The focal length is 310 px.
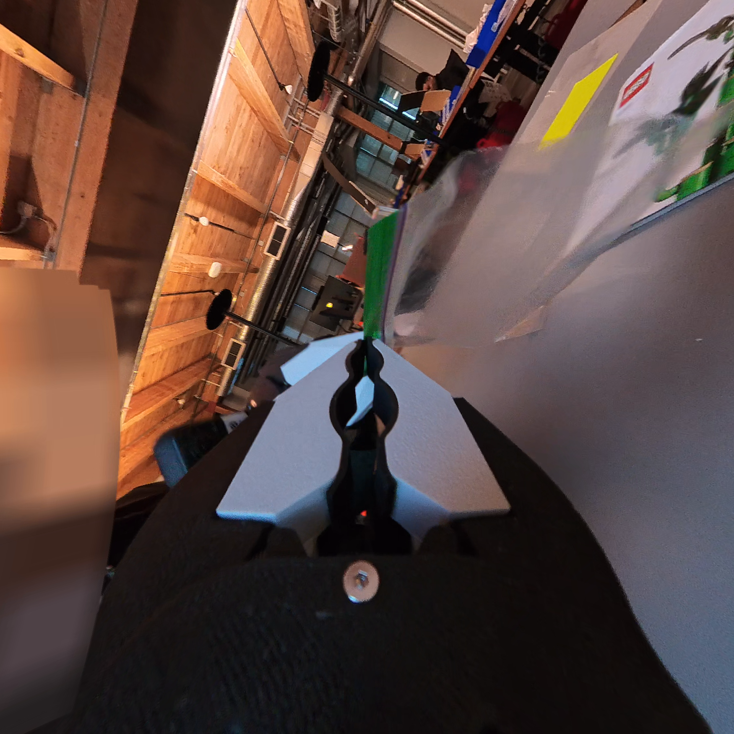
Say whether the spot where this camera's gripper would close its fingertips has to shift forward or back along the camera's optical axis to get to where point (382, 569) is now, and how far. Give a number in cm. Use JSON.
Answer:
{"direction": "back", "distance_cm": 10.2}

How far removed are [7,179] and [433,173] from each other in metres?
4.341

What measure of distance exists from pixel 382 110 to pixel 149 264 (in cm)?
260.8

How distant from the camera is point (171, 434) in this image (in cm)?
21.0

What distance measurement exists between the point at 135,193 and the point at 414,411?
3.653m

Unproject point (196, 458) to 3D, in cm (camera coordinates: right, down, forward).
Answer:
(-11.8, 6.3, 21.3)

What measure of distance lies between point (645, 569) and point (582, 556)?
0.302 feet

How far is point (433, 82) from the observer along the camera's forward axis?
3635mm

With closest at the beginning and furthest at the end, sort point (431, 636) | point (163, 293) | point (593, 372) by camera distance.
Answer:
point (431, 636)
point (593, 372)
point (163, 293)

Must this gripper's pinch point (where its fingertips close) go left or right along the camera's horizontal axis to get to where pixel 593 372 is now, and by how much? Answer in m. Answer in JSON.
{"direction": "right", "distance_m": 0.128}

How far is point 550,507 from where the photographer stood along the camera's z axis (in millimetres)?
65

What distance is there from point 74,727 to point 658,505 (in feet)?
0.549

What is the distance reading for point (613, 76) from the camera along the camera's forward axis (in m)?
0.299

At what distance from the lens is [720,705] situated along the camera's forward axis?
3.33 inches

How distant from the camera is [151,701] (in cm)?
3.9

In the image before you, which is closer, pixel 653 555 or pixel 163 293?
pixel 653 555

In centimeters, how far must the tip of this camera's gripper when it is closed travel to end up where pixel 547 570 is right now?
11.5

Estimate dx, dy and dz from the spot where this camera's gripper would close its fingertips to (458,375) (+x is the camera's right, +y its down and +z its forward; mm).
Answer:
(101, 23, 179)

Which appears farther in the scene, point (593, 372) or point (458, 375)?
point (458, 375)

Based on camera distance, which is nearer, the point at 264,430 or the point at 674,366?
the point at 264,430

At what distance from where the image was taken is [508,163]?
10.3 centimetres

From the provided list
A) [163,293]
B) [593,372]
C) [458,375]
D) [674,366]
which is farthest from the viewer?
[163,293]

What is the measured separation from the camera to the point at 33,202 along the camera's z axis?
239.5cm

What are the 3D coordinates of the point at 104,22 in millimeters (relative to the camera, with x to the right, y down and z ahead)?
(-1777, -2333, 2085)

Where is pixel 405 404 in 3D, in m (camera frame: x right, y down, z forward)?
(0.012, 0.011, 0.094)

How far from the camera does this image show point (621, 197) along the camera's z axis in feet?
0.353

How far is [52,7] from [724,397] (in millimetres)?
3781
